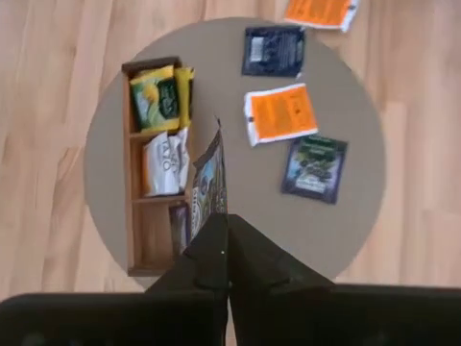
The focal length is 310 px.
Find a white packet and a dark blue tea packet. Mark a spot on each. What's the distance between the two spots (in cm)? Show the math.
White packet: at (160, 157), depth ≈ 34.3 cm
Dark blue tea packet: at (273, 59), depth ≈ 39.1 cm
Difference across the image ≈ 18.6 cm
Depth difference = 39.1 - 34.3 = 4.8 cm
Straight-line distance = √(difference across the image² + depth difference²) = √(18.6² + 4.8²) = 19.2 cm
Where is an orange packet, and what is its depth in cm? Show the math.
Location: (279, 116)
Edges: (246, 120), (311, 107)
Size in the image = √((311 - 246)² + (120 - 107)²) = 66 px
True size ≈ 8.0 cm
Depth = focal length · true size / size in the image = 310 · 8.0 / 66 = 37.6 cm
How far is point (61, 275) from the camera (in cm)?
41.4
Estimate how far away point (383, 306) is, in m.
0.035
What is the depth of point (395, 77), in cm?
36.9
